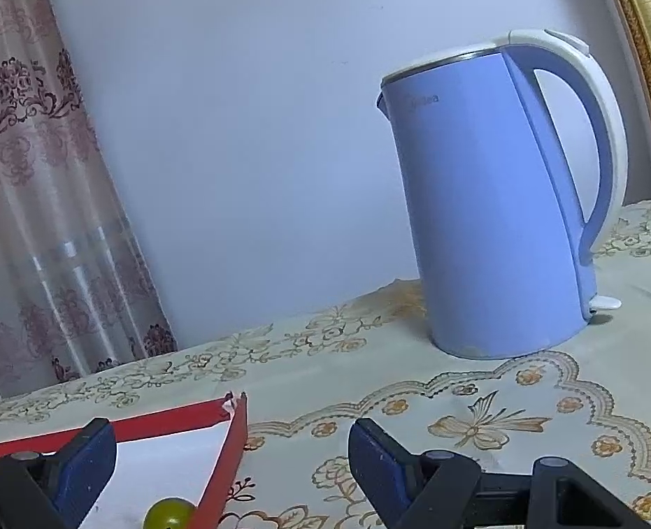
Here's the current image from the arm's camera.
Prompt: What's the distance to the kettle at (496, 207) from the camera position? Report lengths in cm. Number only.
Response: 36.0

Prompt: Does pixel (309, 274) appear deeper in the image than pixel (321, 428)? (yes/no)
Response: Yes

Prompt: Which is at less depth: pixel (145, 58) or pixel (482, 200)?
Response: pixel (482, 200)

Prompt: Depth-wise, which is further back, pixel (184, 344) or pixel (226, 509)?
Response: pixel (184, 344)

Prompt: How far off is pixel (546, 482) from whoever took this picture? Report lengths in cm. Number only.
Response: 8.1

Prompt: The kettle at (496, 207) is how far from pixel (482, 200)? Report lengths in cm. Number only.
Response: 1.1

